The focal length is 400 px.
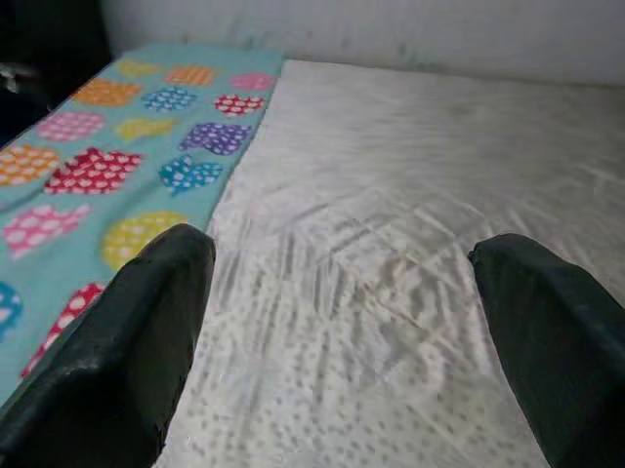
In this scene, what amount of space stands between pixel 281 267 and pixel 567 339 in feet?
1.733

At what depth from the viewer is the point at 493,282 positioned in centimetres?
9.4

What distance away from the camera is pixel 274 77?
115.5 centimetres

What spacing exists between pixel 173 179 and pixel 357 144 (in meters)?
0.404

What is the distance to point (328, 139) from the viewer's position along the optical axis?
0.897 m

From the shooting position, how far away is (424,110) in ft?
3.480

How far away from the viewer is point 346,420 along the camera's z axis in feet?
1.379

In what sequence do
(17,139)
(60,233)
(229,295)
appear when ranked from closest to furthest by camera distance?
1. (229,295)
2. (60,233)
3. (17,139)

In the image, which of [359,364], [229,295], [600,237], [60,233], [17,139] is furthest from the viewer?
[17,139]

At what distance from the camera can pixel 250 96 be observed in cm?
104.0

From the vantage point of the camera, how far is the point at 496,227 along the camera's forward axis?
2.273 feet

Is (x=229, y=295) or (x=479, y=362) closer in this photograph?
(x=479, y=362)

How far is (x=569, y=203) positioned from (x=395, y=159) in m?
0.346

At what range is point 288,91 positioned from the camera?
3.592 feet

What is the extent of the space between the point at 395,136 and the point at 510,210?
0.317 metres

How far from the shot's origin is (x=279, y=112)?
3.241ft

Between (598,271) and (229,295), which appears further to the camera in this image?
(598,271)

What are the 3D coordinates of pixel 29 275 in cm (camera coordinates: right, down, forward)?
(-38.5, 6.2, 53.7)

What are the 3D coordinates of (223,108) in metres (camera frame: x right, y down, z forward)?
(-0.222, -0.295, 0.971)

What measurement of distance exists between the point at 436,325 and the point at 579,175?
0.585 meters

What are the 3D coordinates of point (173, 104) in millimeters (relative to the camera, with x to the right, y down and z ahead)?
(-343, -304, 965)

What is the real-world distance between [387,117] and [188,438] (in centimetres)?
84.6

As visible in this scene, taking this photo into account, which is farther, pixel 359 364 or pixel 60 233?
pixel 60 233
